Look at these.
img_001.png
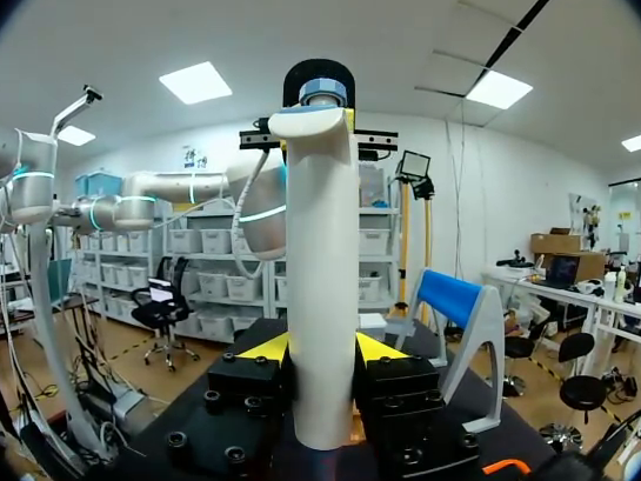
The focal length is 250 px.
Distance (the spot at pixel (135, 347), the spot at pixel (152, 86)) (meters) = 2.68
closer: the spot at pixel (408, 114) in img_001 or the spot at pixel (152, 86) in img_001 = spot at pixel (152, 86) in img_001
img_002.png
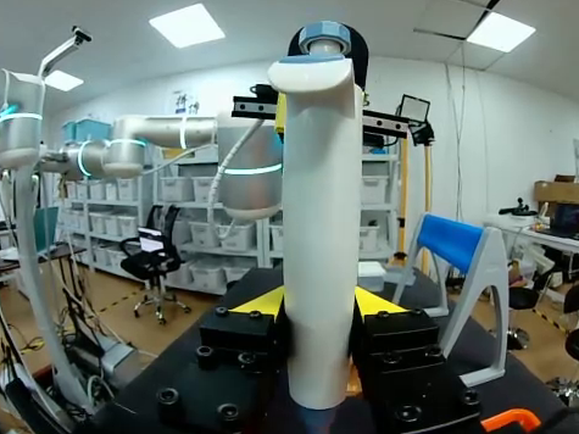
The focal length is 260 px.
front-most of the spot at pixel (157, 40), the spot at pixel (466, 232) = spot at pixel (466, 232)
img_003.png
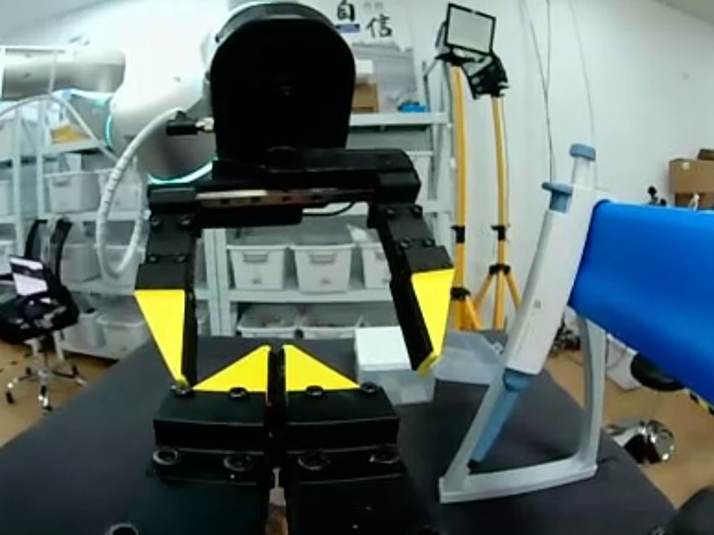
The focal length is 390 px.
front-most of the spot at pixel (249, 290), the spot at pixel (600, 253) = spot at pixel (600, 253)
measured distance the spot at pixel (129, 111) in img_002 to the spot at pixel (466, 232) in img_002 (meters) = 4.03
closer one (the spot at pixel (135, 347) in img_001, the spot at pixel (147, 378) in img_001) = spot at pixel (147, 378) in img_001
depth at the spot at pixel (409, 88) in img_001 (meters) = 2.06
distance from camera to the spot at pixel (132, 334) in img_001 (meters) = 2.12
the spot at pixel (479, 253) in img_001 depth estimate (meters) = 2.54
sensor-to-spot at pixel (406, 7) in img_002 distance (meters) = 1.44
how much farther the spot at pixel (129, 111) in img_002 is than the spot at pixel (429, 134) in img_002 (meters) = 1.09
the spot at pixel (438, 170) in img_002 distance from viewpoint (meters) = 2.38
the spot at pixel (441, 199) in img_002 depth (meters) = 2.40
